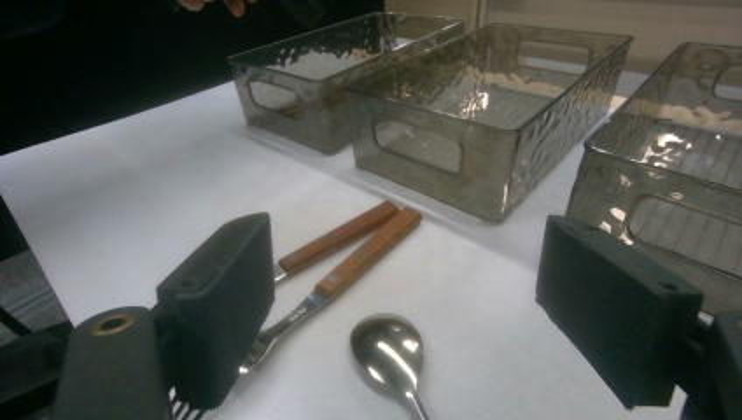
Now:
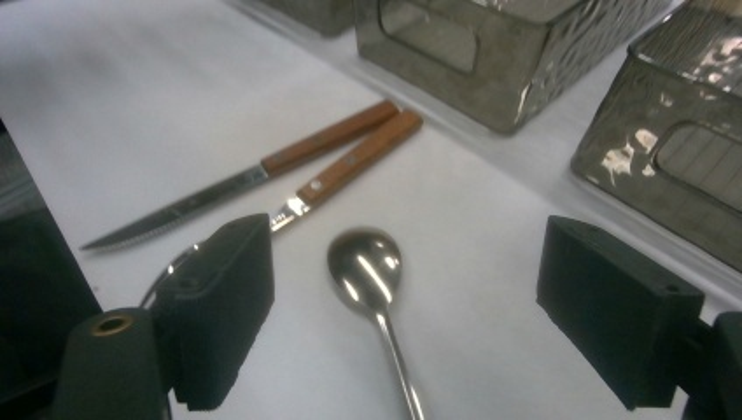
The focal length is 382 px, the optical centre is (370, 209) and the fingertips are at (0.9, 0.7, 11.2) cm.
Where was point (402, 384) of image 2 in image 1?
out of view
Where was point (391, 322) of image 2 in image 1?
[420, 402]
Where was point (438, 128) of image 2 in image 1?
[435, 222]
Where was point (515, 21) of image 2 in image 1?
[490, 130]
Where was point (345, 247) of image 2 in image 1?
[365, 334]
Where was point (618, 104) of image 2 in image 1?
[587, 188]
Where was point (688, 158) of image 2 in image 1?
[656, 229]
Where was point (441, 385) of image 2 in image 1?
out of view
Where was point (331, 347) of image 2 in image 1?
out of view
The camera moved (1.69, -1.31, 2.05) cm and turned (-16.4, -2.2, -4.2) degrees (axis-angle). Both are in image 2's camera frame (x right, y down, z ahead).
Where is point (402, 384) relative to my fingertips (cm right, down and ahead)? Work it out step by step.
In image 1: out of view, so can't triangulate
Depth by eye ≈ 16.5 cm
Right of the camera = (x - centre x) * depth / focal length = (402 - 370) * 16.5 / 382 = 1.4 cm
Down from the camera = (y - centre y) * depth / focal length = (384 - 209) * 16.5 / 382 = 7.6 cm
From the fingertips = (right, down, depth) - fingertips = (1.4, 7.6, 16.5) - (0.9, 0.7, 11.2) = (0.5, 6.9, 5.3) cm
If I closed now, would that point be between the fingertips? no
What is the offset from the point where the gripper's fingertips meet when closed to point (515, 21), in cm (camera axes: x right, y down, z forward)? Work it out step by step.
In image 1: (490, 130)
Lens distortion: small
Without the rotation = (490, 130) rotated by (16.4, 2.2, 4.2) degrees = (531, 14)
Disparity in x = 531 - 515 = 16 px
Pixels from centre = 531 - 370 = 161 px
Depth = (focal length * move right - pixels from centre * move ahead) / disparity = (382 * 1.69 - 161 * 2.05) / 16 = (645.58 - 330.05) / 16 = 315.53 / 16 = 19.7 cm
Right of the camera ≈ 7.6 cm
Down from the camera ≈ -9.8 cm
From the fingertips = (right, down, depth) - fingertips = (7.6, -9.8, 19.7) - (0.9, 0.7, 11.2) = (6.7, -10.5, 8.5) cm
If I closed now, would that point be between the fingertips? no
